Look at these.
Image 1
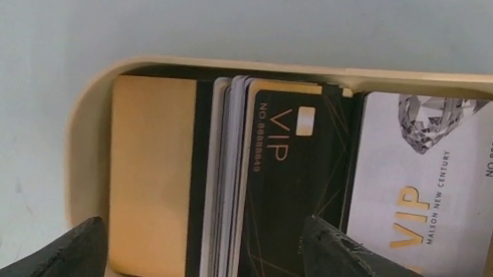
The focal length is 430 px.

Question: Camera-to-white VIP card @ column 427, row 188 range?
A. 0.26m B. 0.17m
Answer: B

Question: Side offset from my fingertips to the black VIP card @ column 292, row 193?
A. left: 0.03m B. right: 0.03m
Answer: B

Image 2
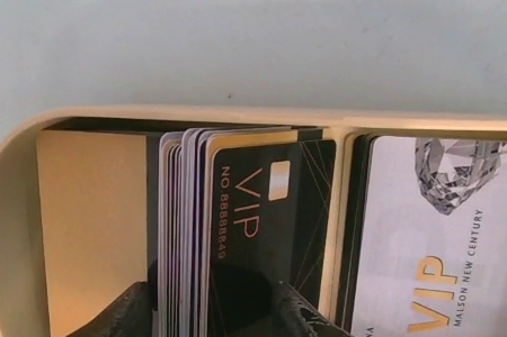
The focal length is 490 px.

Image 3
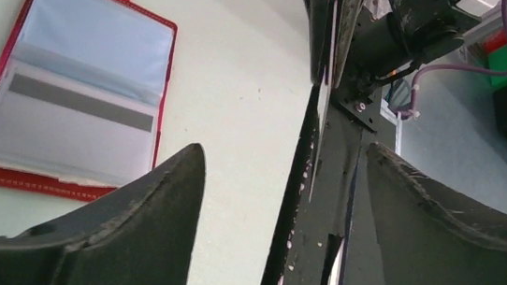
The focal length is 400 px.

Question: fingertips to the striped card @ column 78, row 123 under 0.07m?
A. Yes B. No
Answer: B

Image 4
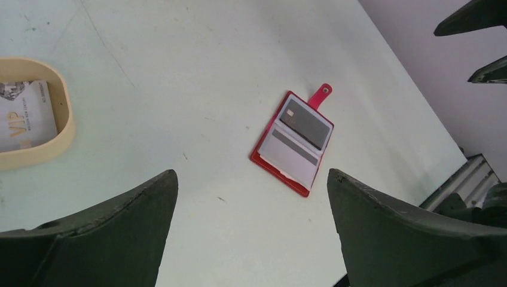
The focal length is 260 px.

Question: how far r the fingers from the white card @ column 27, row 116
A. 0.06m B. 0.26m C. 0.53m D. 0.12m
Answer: B

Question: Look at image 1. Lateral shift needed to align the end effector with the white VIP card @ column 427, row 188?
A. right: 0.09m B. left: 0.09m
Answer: A

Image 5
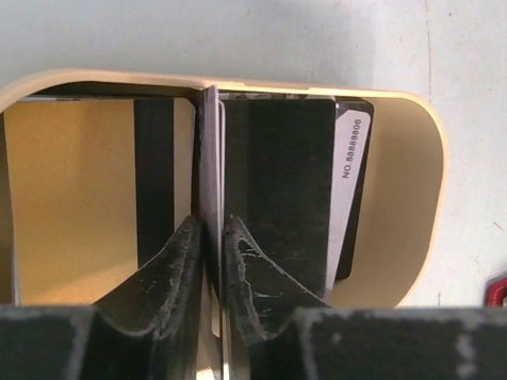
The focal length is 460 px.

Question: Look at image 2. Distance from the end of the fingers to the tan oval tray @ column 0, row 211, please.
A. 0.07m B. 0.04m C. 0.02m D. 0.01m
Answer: A

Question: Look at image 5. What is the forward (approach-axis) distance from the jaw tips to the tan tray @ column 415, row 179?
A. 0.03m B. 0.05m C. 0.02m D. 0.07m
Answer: B

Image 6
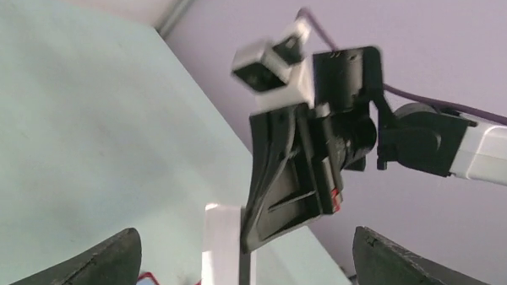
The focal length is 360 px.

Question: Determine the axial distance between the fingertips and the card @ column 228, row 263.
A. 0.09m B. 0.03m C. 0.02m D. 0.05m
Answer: D

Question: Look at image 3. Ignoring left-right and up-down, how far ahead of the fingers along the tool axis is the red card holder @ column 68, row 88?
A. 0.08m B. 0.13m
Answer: A

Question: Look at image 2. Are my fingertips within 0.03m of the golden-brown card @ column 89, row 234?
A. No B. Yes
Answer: A

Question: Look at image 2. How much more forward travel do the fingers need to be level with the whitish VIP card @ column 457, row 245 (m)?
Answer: 0.01m

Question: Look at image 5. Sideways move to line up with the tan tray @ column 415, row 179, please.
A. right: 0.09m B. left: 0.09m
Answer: A

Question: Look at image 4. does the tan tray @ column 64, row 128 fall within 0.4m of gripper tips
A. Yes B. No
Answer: A

